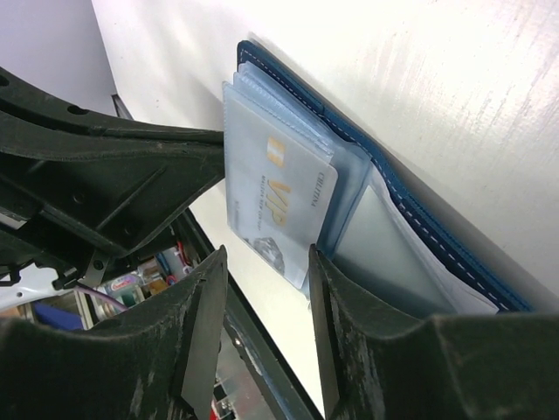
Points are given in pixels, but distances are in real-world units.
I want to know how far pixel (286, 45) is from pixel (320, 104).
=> 29 mm
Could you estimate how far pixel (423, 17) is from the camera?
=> 79 mm
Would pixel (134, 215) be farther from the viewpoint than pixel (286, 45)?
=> Yes
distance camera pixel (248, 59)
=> 141 mm
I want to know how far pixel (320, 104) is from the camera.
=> 118 mm
